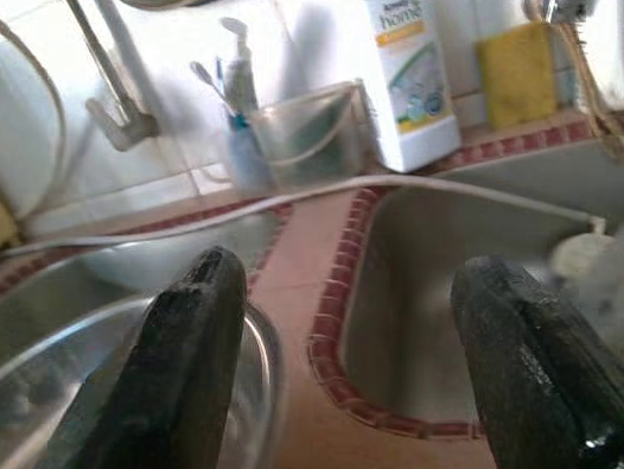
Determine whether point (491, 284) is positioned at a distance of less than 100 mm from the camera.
Yes
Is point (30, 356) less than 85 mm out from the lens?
No
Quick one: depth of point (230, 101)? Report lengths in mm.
About 498 mm
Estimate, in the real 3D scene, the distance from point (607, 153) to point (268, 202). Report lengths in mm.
About 323 mm
